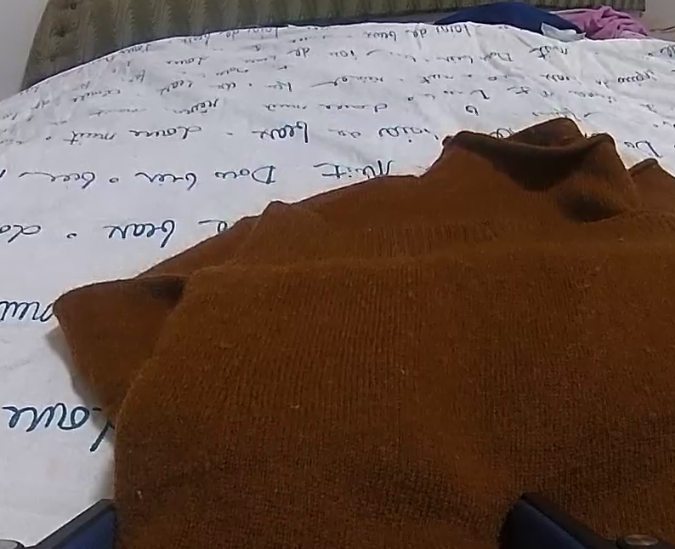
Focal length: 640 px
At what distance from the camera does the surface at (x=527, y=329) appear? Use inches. 6.8 inches.
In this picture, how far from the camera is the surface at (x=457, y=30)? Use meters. 0.679 meters.
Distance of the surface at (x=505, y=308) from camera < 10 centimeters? No.
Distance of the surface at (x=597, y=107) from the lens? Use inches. 19.3 inches.
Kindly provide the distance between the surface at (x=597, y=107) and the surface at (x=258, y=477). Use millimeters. 465 millimeters.
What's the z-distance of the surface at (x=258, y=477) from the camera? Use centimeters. 13.7 centimeters.
